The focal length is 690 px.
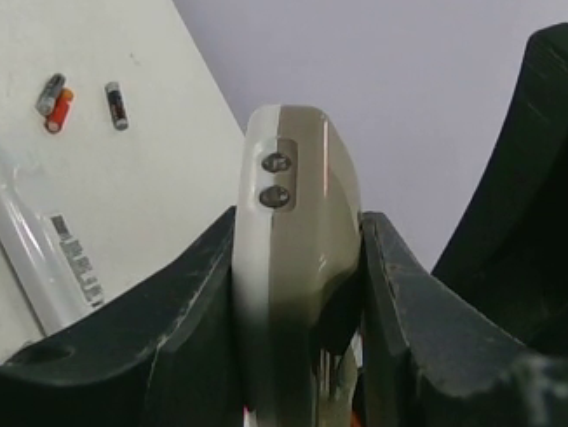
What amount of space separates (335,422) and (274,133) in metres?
0.060

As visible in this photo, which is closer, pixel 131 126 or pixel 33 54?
pixel 33 54

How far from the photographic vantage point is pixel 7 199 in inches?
14.57

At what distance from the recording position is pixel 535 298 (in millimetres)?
167

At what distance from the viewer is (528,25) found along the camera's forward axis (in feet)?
2.433

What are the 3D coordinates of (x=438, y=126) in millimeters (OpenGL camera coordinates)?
(181, 102, -790)

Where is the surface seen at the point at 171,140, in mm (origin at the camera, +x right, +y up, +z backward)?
(-101, 67, -626)

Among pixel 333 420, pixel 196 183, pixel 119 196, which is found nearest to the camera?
pixel 333 420

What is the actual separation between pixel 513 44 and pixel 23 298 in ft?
1.952

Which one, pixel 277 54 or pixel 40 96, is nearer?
pixel 40 96

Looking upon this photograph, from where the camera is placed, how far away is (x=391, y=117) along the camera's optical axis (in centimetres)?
80.1

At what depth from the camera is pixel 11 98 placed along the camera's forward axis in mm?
439

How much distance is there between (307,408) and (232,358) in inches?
0.63

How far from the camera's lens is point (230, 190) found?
2.290 feet

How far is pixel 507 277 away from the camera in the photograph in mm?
166

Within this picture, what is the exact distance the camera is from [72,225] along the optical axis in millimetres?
398

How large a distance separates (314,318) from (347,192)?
0.026 metres

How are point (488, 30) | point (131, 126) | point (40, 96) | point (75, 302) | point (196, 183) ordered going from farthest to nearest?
1. point (488, 30)
2. point (196, 183)
3. point (131, 126)
4. point (40, 96)
5. point (75, 302)

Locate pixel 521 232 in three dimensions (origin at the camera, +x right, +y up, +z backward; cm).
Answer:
(5.6, -0.5, -16.0)

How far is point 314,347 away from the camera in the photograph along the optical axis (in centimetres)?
11.2

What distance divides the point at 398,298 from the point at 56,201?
13.14 inches

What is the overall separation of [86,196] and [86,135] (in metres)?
0.056
